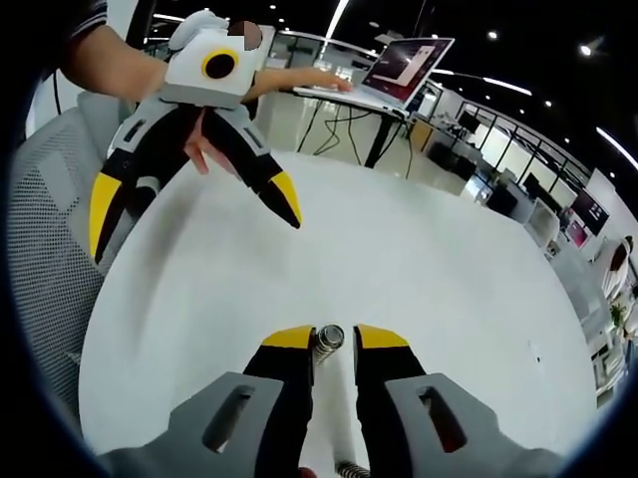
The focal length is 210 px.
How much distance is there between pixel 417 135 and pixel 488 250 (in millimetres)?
4791

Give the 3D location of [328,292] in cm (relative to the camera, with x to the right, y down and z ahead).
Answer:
(0.1, 5.4, 19.6)

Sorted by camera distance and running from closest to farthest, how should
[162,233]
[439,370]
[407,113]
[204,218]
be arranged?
[439,370] → [162,233] → [204,218] → [407,113]

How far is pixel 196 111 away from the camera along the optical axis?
14.1cm

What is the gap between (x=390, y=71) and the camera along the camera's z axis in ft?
1.50

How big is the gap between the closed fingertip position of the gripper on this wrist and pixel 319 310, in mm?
55

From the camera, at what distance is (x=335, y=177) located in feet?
1.25

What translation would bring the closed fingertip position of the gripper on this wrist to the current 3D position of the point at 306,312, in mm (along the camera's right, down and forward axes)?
(-22, 4, 48)

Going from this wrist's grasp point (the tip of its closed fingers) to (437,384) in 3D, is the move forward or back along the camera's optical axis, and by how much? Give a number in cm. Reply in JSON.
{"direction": "back", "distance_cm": 7.7}

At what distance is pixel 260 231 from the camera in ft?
0.76

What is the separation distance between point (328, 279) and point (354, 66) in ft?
17.71

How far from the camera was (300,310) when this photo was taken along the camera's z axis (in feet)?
0.57

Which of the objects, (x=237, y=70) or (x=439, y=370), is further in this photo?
(x=439, y=370)

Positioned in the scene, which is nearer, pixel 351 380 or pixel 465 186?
pixel 351 380

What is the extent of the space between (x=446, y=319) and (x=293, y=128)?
319.6 cm

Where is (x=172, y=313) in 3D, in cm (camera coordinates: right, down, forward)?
(-12.8, 6.4, 13.1)

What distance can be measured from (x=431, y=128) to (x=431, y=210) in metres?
4.80

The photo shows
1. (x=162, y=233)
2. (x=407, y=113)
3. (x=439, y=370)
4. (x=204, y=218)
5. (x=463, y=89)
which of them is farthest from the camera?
(x=463, y=89)

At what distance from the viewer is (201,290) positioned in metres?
0.16

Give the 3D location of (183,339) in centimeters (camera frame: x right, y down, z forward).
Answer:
(-11.1, 8.0, 12.1)

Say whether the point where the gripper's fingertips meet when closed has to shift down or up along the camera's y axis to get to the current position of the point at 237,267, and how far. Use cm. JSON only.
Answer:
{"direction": "up", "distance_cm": 3.2}

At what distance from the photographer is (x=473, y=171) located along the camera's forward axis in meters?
3.96

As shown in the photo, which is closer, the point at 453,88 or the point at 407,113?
the point at 407,113

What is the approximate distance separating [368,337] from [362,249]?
0.17 m

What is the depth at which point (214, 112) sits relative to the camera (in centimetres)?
14.3

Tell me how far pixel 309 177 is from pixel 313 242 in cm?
15.7

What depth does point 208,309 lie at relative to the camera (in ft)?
0.48
